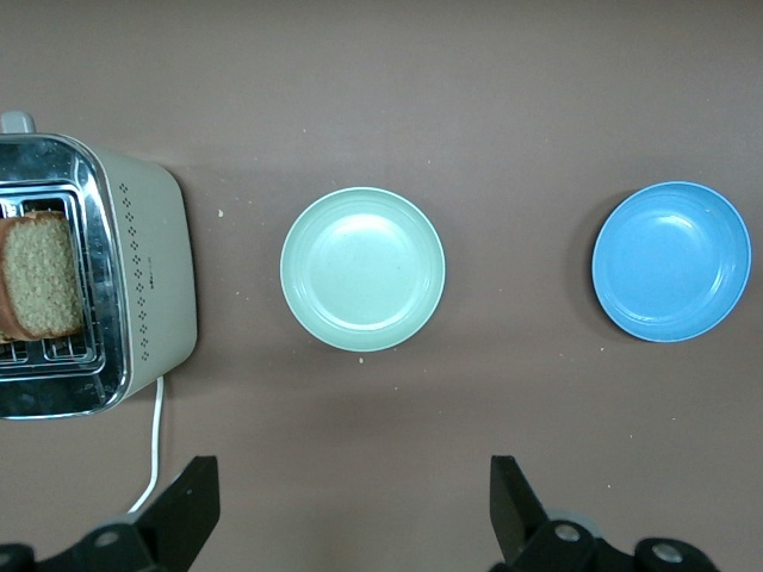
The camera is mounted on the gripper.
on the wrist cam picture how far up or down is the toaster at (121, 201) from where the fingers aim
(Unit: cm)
12.0 up

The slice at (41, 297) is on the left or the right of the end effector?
left

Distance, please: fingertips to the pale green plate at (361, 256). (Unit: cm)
41.8

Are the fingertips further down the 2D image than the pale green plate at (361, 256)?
yes

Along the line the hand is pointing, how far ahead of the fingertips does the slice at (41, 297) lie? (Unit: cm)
21.7

